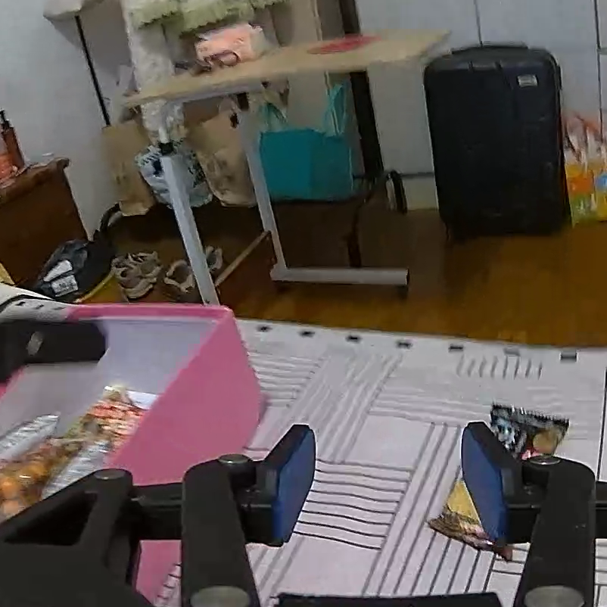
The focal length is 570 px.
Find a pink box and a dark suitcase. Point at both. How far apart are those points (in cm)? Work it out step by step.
Pink box: pixel (185, 420), depth ≈ 39.4 cm
Dark suitcase: pixel (492, 99), depth ≈ 140.3 cm
Gap in the image plane ≈ 77.2 cm
Depth gap = 140.3 - 39.4 = 100.9 cm
Distance = √(gap in the image plane² + depth gap²) = √(77.2² + 100.9²) = 127.0 cm
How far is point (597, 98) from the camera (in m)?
1.558
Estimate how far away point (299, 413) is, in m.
0.501
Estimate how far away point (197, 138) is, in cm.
159.1
